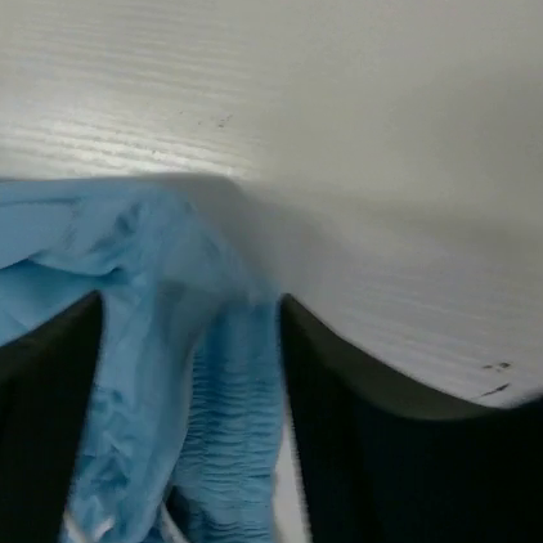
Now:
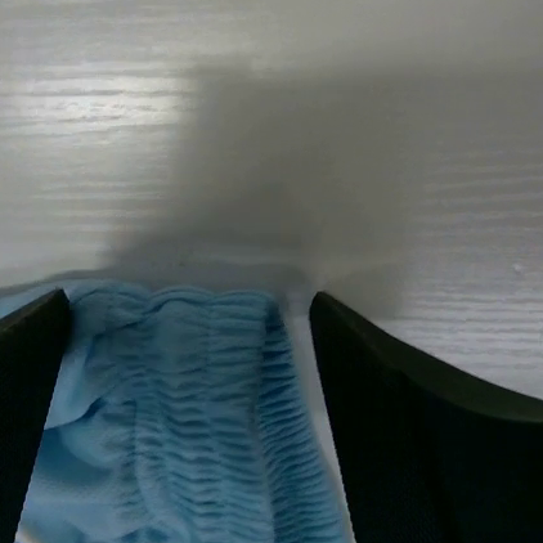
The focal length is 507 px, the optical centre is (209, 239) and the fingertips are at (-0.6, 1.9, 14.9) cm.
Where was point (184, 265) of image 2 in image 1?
[222, 127]
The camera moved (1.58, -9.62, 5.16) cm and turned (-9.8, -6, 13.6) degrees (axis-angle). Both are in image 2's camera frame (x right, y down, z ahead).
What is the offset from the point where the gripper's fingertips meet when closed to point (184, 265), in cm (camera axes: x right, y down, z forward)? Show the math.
In image 1: (222, 127)
Lens distortion: small
With the camera's turn undone = (222, 127) rotated by (9.8, 6, -13.6) degrees = (238, 25)
Parallax in y = 25 − 265 = -240 px
Pixels from centre = 25 − 239 = -214 px
Depth = (focal length × move down − pixels from centre × move ahead) ÷ parallax = (507 × (-9.62) − (-214) × 5.16) ÷ (-240) = (-4877.34 − (-1104.24)) ÷ (-240) = -3773.1 ÷ (-240) = 15.7 cm
Right of the camera = (x − centre x) × depth ÷ focal length = (184 − 209) × 15.7 ÷ 507 = -0.8 cm
Down from the camera = (y − centre y) × depth ÷ focal length = (265 − 239) × 15.7 ÷ 507 = 0.8 cm
From the fingertips = (right, down, depth) − fingertips = (-0.8, 0.8, 15.7) − (-0.6, 1.9, 14.9) = (-0.2, -1.1, 0.8) cm
Would closing now pinch that exact spot? maybe
